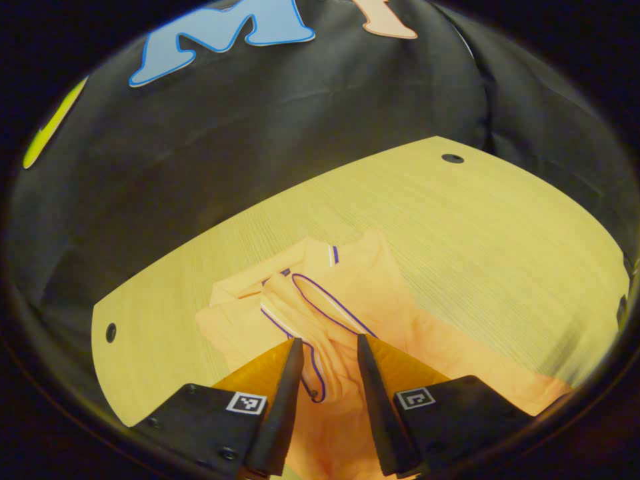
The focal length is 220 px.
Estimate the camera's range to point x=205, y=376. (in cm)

16.2 centimetres

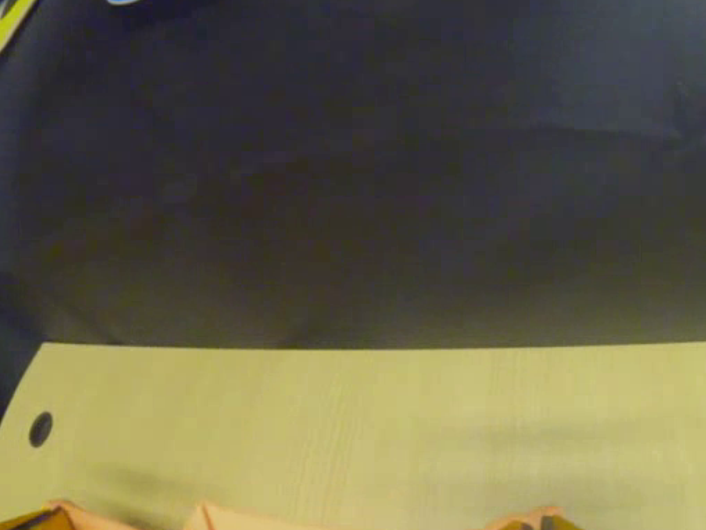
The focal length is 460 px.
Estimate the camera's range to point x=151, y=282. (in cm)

38.2 centimetres

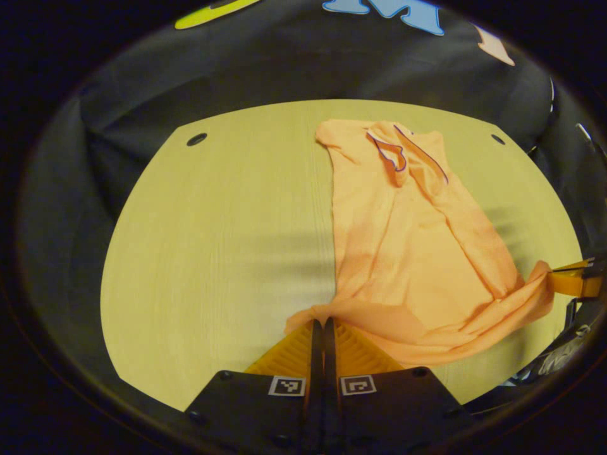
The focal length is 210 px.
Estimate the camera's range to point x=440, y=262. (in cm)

19.3 centimetres

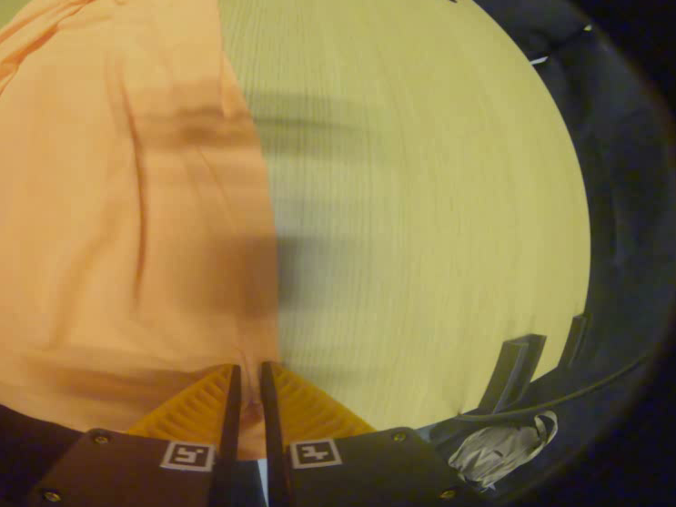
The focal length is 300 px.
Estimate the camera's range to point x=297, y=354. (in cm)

12.8 centimetres

